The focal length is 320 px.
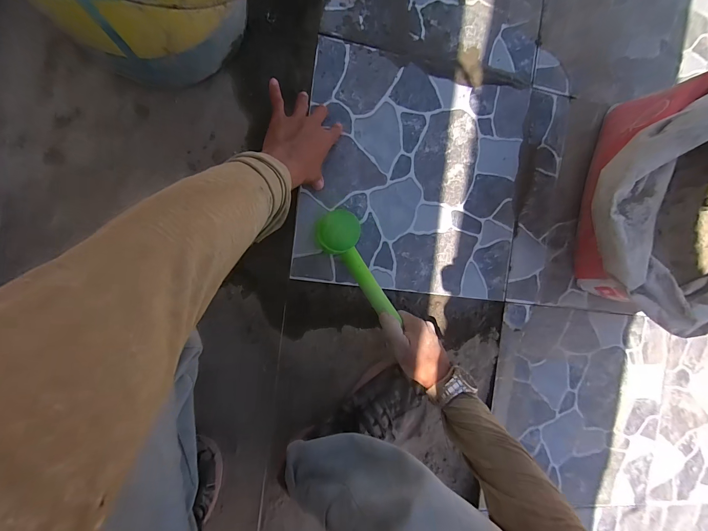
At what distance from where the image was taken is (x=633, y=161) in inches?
16.87

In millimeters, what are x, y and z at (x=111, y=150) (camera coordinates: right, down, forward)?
(-387, -183, 511)

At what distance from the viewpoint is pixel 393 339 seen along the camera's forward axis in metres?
0.48

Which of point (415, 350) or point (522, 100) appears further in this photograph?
point (522, 100)

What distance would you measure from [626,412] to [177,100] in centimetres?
104.8

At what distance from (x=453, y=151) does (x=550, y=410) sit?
545 mm

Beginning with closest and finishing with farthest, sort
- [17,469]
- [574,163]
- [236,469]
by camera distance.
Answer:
[17,469] < [236,469] < [574,163]

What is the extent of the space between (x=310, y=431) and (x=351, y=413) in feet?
0.23

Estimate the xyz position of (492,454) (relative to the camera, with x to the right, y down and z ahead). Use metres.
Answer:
(0.171, 0.234, 0.395)

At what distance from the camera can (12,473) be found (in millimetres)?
89

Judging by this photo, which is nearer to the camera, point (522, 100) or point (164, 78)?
point (164, 78)

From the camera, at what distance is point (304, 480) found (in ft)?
1.46

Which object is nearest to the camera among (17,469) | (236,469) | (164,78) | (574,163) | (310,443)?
(17,469)

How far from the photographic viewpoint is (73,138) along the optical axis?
0.50 m

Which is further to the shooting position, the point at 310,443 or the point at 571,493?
the point at 571,493

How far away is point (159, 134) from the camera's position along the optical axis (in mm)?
519

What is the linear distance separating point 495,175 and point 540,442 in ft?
1.75

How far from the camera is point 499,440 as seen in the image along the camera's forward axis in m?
0.40

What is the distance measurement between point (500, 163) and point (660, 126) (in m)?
0.22

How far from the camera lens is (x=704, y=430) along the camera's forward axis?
2.327 ft

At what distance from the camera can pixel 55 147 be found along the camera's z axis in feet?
1.63

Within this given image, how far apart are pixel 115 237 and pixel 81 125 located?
499 mm

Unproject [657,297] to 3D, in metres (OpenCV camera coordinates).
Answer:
(0.437, 0.046, 0.460)
